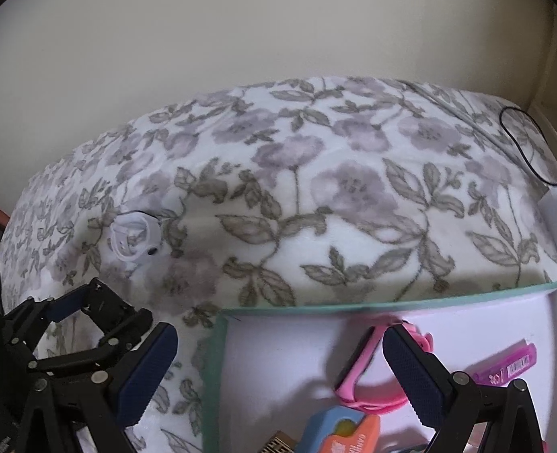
Given the spot at 167,249 and the spot at 415,261, return the one closer to the camera.
[A] the spot at 167,249
[B] the spot at 415,261
Answer: [B]
Find the distance between the spot at 350,133 and the camera.
[A] 3.1 in
[B] 1.8 in
[C] 5.4 in
[D] 9.3 in
Answer: [D]
Please estimate how far the spot at 420,188 lies from the spot at 349,49.
[A] 19.3 in
[B] 9.5 in
Answer: [B]
Tell me the distance from the viewpoint to the spot at 363,54.
[A] 95.6 in
[B] 11.1 in
[C] 22.7 in
[D] 46.6 in
Answer: [B]
The spot at 349,49 — depth?
[A] 11.0 in
[B] 19.3 in
Answer: [A]
How far from the camera would you say the spot at 265,86 is?
[A] 12.4 in
[B] 47.3 in
[C] 24.2 in
[D] 6.4 in
Answer: [A]
